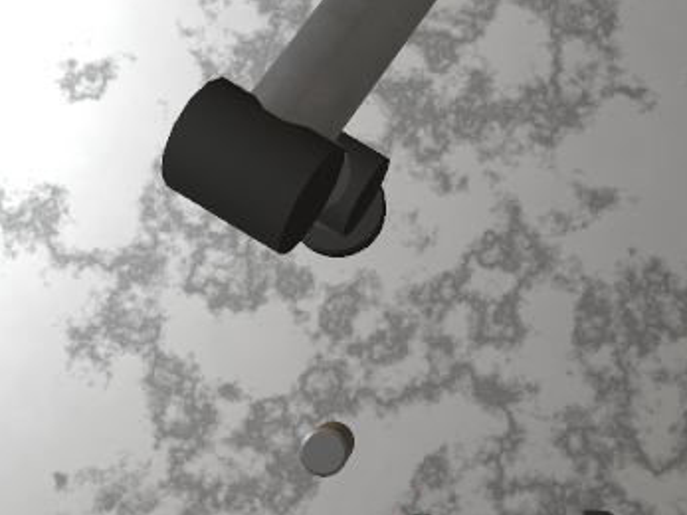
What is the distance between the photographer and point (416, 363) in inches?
35.79

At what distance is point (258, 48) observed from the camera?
3.263ft

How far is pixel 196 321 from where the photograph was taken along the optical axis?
93.8 centimetres

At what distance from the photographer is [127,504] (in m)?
0.905

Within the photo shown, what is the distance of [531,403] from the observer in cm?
89.0

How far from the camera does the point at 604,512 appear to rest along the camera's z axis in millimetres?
851
